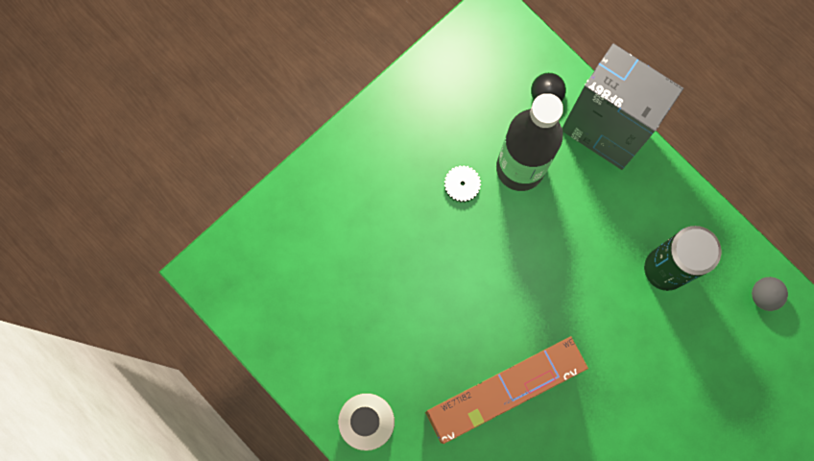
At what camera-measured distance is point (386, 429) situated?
3.523ft

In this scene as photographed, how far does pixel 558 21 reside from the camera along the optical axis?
1.923 m

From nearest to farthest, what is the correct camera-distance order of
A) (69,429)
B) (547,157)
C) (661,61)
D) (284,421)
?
(69,429)
(547,157)
(284,421)
(661,61)

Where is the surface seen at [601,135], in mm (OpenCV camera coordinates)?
(225, -109, 1186)

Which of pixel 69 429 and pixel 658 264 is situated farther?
pixel 658 264

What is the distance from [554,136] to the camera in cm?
107.7

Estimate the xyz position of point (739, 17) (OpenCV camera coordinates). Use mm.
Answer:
(625, -399, 1927)

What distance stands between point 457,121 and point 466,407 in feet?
1.177

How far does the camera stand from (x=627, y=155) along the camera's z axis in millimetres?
1189

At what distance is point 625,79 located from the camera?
1092 millimetres

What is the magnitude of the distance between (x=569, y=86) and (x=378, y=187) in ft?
0.877

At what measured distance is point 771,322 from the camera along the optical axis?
121.0 centimetres

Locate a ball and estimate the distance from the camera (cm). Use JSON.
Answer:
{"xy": [548, 85], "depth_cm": 122.0}

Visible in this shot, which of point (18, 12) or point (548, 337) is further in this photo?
point (18, 12)

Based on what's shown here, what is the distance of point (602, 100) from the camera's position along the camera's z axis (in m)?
1.096

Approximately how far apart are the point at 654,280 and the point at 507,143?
24.7cm

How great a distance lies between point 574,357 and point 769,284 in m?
0.258

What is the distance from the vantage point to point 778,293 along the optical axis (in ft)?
3.861
